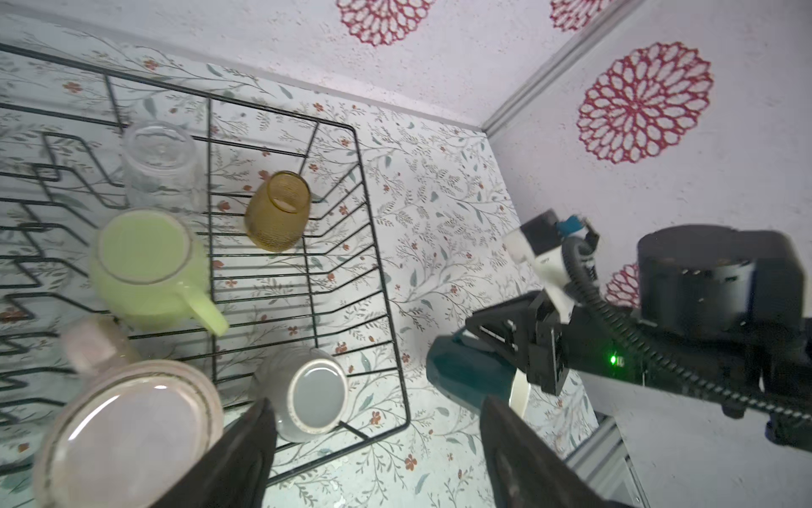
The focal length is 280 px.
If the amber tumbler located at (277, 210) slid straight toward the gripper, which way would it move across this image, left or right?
right
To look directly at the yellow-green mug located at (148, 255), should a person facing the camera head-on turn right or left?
right
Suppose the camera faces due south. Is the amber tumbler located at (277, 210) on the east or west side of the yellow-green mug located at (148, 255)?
west
